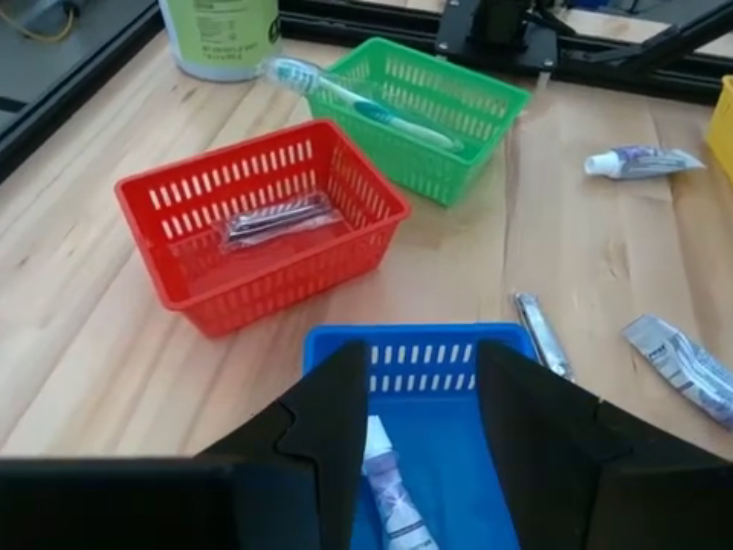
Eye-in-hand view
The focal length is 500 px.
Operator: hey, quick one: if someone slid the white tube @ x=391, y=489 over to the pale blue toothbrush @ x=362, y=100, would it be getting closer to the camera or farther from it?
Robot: farther
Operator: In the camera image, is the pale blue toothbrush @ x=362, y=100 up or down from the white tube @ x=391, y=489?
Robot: up
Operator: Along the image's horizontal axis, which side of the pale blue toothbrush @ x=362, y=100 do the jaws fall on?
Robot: right
